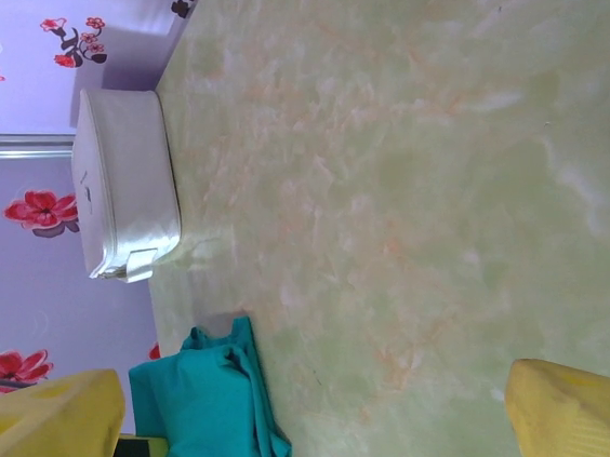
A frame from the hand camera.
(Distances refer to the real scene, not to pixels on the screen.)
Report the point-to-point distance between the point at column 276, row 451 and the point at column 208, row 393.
9.4 cm

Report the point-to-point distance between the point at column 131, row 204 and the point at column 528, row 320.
45.9 cm

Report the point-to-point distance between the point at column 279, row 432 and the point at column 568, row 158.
32.9 cm

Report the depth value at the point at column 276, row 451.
36.3 cm

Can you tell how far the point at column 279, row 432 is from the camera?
37.7 cm

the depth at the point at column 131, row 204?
51.1 cm

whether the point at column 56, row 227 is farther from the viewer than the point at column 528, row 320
yes

